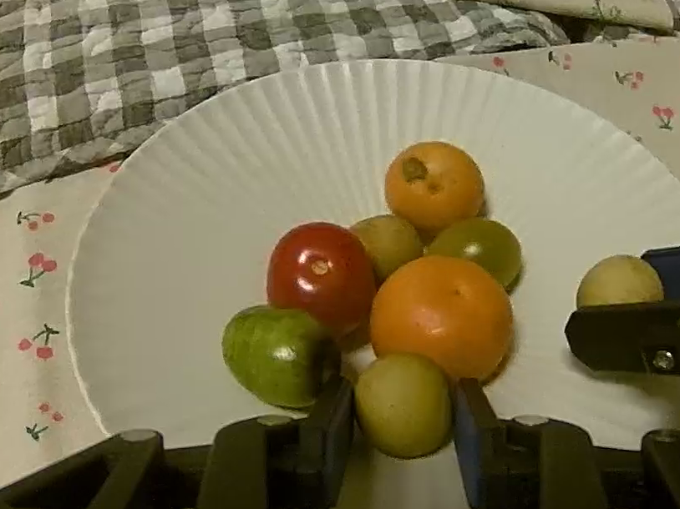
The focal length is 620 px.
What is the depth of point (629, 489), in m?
0.088
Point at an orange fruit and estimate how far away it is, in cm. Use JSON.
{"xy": [442, 309], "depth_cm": 17.5}
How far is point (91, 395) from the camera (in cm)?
14.5
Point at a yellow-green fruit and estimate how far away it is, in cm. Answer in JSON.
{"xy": [404, 414], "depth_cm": 15.2}
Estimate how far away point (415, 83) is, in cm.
26.0
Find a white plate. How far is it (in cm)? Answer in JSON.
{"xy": [182, 233], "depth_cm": 20.5}
